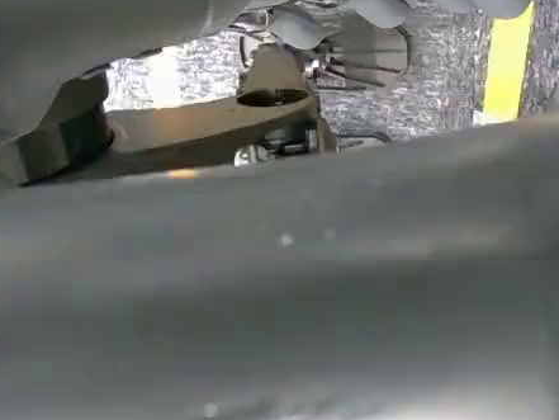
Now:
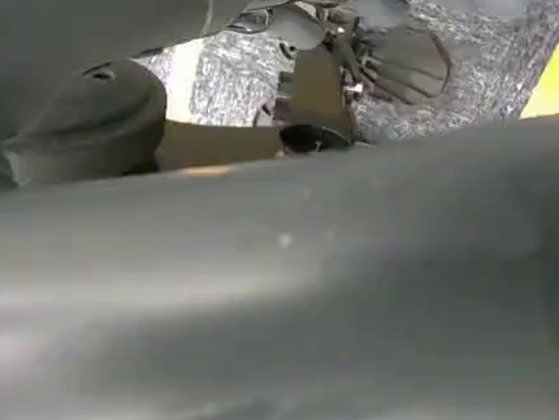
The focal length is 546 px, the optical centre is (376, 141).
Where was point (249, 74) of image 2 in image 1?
hidden
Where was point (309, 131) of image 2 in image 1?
[268, 94]
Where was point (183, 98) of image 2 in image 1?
hidden
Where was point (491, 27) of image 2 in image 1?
out of view
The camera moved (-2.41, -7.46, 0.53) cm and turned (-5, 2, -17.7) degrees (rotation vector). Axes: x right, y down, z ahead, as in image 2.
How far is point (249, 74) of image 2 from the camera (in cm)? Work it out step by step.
Match in image 1: hidden, so can't triangulate
Estimated depth ≈ 71.1 cm
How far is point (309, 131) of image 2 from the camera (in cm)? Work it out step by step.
Match in image 1: (268, 94)
Lens distortion: small
Without the rotation = (268, 94) rotated by (5, -2, 17.7) degrees = (274, 11)
Shift in y = 11 − 131 = -120 px
Pixels from centre = 11 − 141 = -130 px
Depth = (focal length × move down − pixels from centre × move ahead) ÷ shift = (546 × (-7.46) − (-130) × 0.53) ÷ (-120) = (-4073.16 − (-68.9)) ÷ (-120) = -4004.26 ÷ (-120) = 33.4 cm
